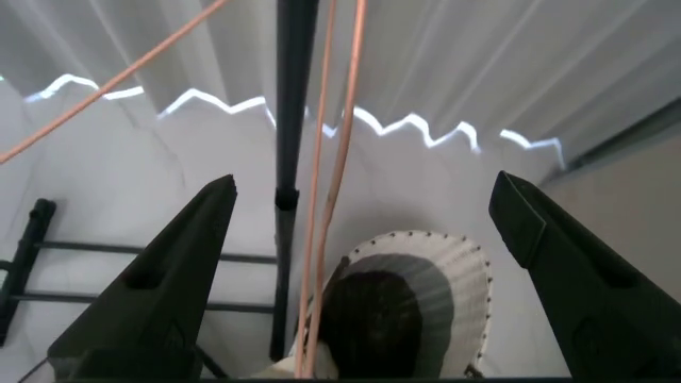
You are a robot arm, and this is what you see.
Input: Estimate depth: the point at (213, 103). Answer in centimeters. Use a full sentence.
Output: The distance between the lens and the point at (213, 103) is 120.6 centimeters.
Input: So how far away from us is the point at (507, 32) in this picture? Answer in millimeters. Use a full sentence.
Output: The point at (507, 32) lies at roughly 858 millimeters from the camera.
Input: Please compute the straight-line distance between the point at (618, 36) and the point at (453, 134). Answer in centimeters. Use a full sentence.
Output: As the crow flies, the point at (618, 36) to the point at (453, 134) is 55.4 centimeters.
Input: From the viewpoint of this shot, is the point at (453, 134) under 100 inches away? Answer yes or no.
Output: Yes.
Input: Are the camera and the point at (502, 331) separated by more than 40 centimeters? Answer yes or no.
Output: Yes.
